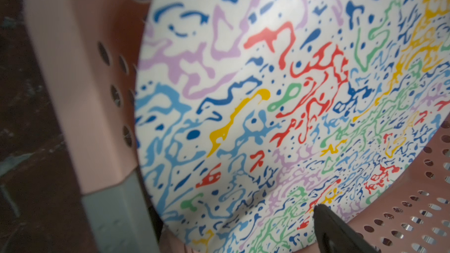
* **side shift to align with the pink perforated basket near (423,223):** right 17.8 centimetres
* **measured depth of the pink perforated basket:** 15.9 centimetres
